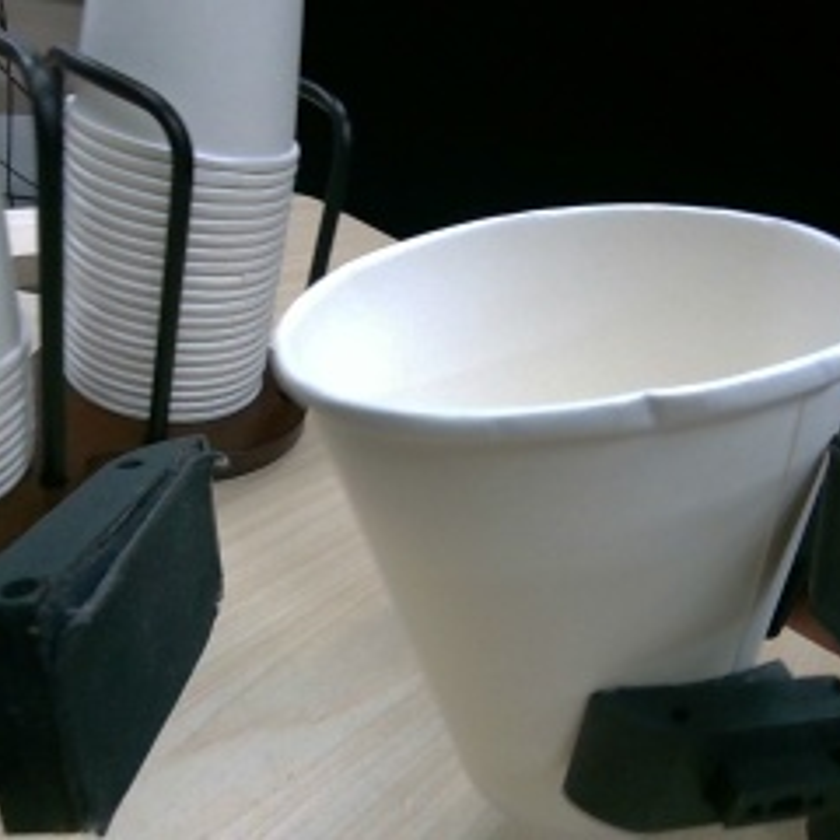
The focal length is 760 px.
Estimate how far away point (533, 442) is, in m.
0.080
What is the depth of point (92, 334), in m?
0.262
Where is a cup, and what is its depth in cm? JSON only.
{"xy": [568, 372], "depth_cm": 13.8}
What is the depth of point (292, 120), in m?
0.254
